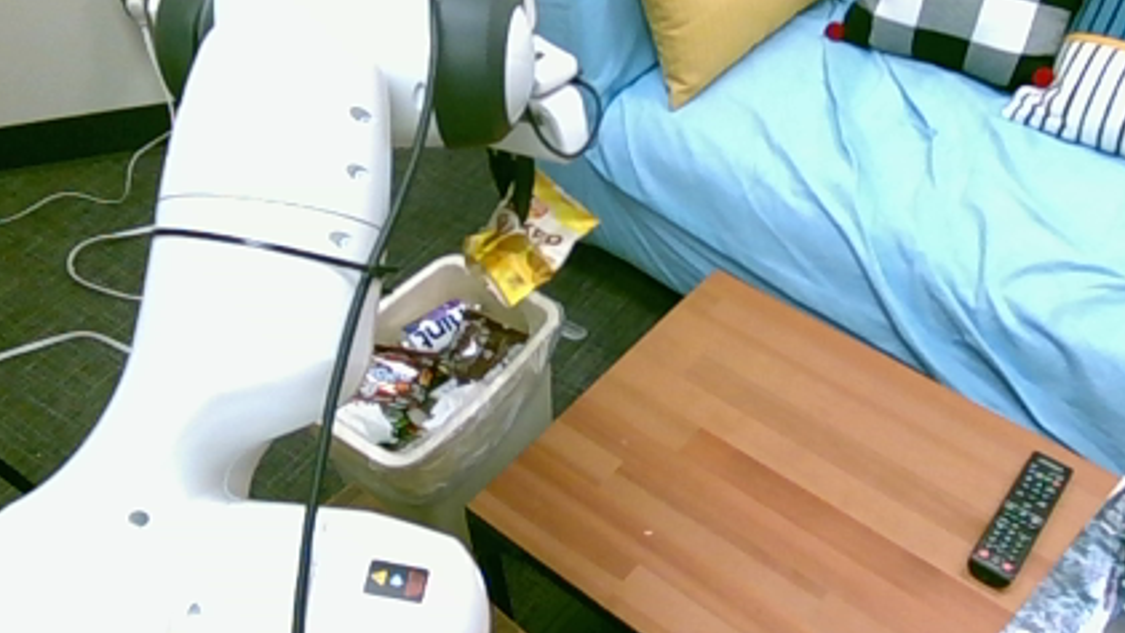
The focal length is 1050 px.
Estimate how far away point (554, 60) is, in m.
1.07
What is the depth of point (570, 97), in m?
1.08
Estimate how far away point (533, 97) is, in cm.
106.9
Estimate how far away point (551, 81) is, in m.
1.06
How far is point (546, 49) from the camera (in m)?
1.09
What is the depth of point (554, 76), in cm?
106.2
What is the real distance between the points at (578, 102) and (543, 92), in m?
0.05
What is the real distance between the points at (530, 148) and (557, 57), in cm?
10.1
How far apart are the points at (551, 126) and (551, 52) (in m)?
0.08
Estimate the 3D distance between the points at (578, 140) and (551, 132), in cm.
3.0
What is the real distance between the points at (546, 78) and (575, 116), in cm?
5.4
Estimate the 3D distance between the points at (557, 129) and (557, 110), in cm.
1.9
